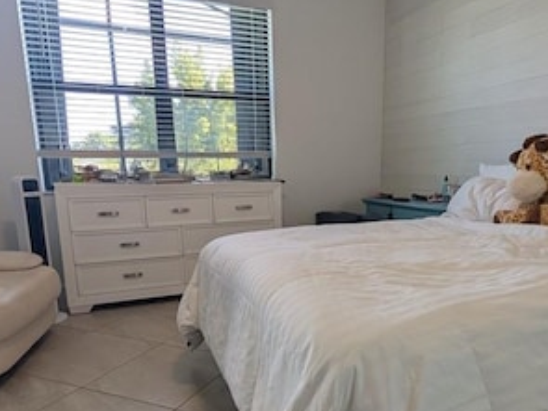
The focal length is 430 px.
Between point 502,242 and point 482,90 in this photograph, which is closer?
point 502,242

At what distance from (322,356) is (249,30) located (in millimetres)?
3328

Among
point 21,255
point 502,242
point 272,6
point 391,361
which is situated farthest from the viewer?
point 272,6

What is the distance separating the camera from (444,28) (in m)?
3.12

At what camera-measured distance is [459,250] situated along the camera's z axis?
1.42 meters

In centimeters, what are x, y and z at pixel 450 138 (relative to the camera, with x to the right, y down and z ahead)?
(132, -48, 306)

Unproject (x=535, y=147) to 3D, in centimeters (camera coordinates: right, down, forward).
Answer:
(121, -26, 185)

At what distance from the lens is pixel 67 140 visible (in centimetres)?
327

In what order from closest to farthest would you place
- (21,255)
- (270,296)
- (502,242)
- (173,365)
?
1. (270,296)
2. (502,242)
3. (173,365)
4. (21,255)

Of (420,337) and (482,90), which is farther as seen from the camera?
(482,90)

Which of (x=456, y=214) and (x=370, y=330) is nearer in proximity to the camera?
(x=370, y=330)

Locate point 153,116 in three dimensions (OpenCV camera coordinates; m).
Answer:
(-0.87, -0.64, 3.44)

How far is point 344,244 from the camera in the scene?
61.7 inches

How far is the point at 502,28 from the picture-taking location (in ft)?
8.50

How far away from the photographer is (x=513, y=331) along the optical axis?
0.78m

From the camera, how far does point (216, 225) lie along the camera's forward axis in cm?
320

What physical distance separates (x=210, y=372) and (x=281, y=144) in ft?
7.14

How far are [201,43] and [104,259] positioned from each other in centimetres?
178

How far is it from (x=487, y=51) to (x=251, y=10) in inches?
72.6

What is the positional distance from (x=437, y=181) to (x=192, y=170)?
1941 millimetres

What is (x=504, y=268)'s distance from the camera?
1.12 m

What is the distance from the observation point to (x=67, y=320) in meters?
2.79

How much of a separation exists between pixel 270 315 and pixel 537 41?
2.34m
